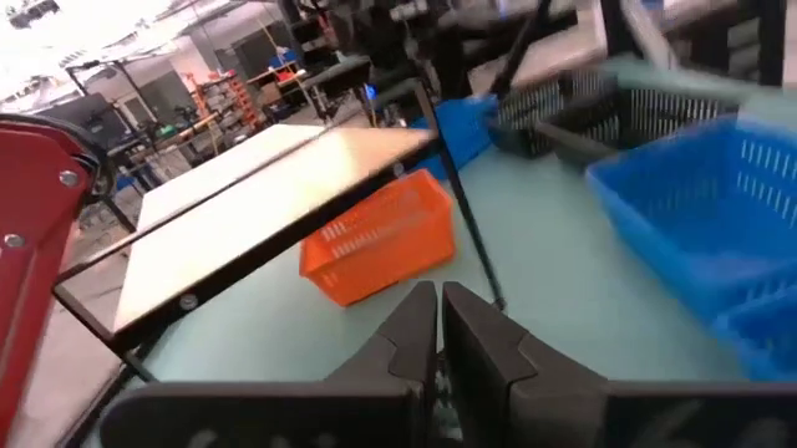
### To move the blue basket at (699, 191) toward the frame edge it is already nearest, should the wrist yaw left or right?
Left

### To spot the blue basket at (699, 191) near the end of an edge-to-edge sweep of the photo, should the sweep begin at the left or right edge?
Left

